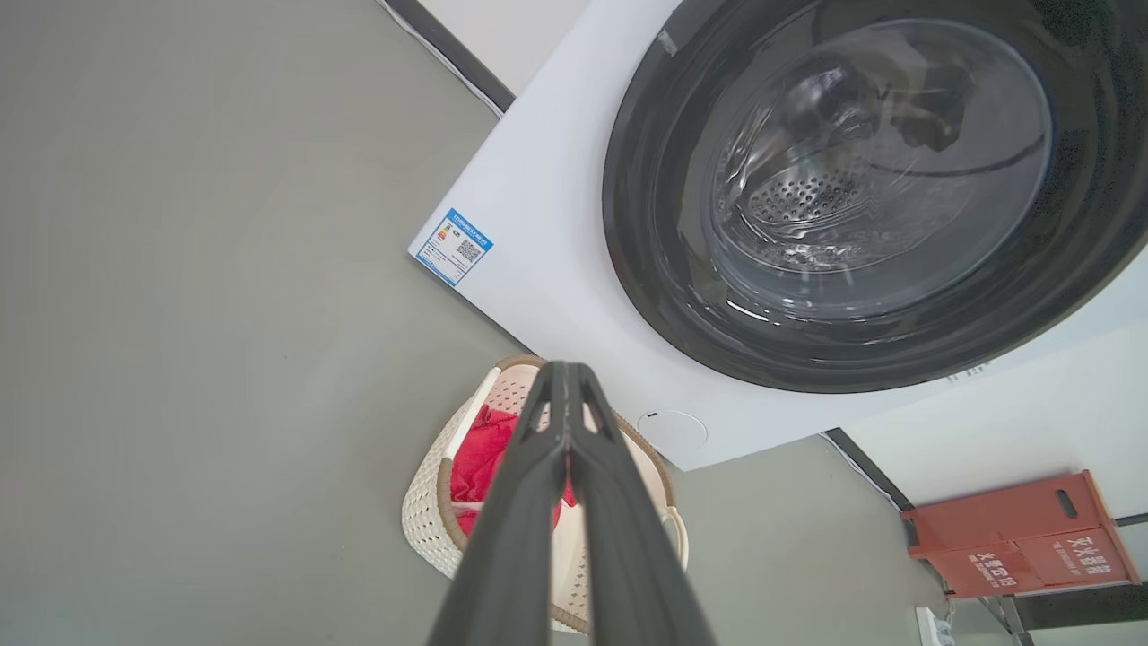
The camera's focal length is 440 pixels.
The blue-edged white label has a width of 6.8 centimetres.
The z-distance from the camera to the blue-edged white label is 58.0 centimetres.
